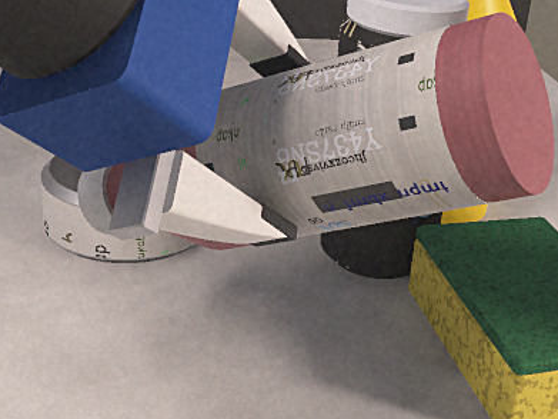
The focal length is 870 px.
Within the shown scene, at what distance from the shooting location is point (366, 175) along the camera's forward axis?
0.854ft

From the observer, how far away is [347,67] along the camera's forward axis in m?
0.267

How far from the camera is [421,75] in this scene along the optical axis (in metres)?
0.246

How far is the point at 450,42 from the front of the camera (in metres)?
0.246

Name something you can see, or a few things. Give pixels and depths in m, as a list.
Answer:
- sponge [534,325]: 0.349 m
- bottle [378,133]: 0.253 m

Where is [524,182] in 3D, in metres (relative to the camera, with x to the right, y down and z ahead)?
(0.071, -0.008, 0.246)

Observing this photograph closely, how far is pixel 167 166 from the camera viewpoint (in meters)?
0.247

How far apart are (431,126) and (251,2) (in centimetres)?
8.1

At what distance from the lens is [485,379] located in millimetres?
353

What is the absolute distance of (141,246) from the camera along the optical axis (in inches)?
17.30

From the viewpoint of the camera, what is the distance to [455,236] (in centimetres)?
41.1

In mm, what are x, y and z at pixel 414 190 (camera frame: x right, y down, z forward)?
(40, -5, 257)
